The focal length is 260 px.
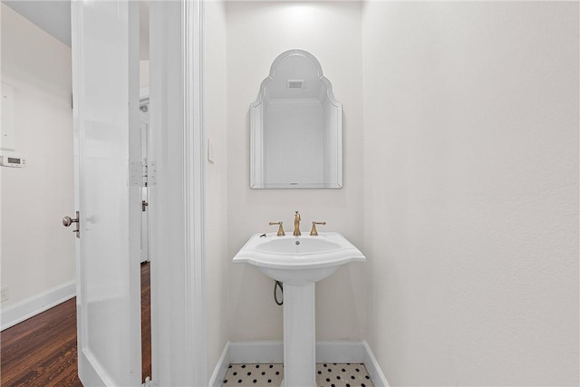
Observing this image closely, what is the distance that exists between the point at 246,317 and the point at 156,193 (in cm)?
103

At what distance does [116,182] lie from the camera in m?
0.98

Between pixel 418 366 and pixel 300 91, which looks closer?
pixel 418 366

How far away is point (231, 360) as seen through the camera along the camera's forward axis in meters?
1.57

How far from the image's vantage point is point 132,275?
89cm

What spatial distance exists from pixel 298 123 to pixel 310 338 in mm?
1217

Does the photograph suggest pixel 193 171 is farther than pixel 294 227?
No

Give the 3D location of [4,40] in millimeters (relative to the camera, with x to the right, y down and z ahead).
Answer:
(-2258, -1209, 2033)

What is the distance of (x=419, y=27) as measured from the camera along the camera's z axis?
3.09 ft

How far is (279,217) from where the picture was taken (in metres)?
1.61

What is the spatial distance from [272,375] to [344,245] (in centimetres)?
87

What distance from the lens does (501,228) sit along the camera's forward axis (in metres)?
0.58

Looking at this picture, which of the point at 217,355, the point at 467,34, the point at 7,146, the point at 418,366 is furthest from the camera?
the point at 7,146

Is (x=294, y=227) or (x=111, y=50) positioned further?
(x=294, y=227)

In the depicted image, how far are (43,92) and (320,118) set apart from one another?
8.21ft

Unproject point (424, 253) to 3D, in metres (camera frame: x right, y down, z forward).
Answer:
(0.47, 0.21, 0.90)

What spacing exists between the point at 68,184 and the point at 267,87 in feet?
7.48

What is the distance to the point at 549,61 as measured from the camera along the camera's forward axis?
0.47 meters

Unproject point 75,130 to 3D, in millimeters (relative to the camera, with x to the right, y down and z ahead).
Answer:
(-1065, -315, 1279)

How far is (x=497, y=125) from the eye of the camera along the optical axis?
59 centimetres

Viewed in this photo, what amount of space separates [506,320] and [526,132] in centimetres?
40

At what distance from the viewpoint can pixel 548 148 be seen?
0.47 m

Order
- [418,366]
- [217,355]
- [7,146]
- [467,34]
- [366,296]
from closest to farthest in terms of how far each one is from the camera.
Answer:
[467,34]
[418,366]
[217,355]
[366,296]
[7,146]
